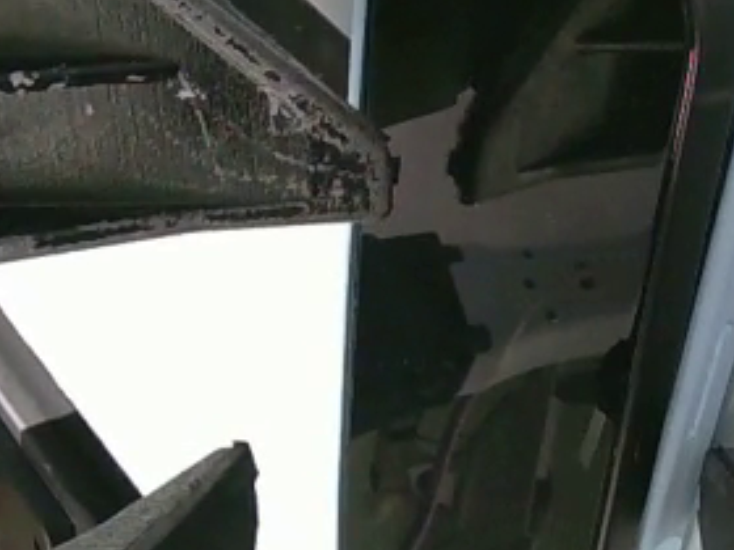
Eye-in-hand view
1. Which of the two, pixel 559,85 or pixel 87,488, is further from the camera?
pixel 87,488
2. Distance of pixel 77,140 from the lens (m)? Just the number.
0.151
3. Tell which is farther away: pixel 216,326 or pixel 197,182.
pixel 216,326
